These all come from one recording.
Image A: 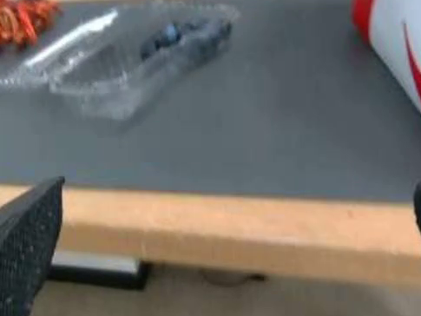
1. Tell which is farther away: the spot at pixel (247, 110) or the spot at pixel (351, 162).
the spot at pixel (247, 110)
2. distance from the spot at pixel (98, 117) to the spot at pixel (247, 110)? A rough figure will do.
140 mm
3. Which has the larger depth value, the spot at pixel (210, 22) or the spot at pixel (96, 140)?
the spot at pixel (210, 22)
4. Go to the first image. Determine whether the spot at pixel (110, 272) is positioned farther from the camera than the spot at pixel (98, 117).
yes
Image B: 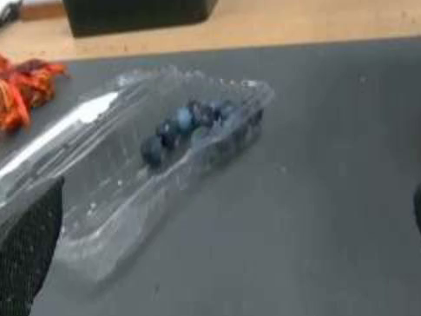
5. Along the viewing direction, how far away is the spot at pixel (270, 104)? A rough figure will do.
405 mm
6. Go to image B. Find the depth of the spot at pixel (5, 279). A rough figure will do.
84 mm
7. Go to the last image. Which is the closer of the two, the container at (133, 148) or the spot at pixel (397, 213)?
the spot at pixel (397, 213)
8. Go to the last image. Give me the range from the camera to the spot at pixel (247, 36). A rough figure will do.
555 mm
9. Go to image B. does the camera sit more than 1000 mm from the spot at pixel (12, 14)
no
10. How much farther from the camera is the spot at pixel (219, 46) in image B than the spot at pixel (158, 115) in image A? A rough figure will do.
153 mm
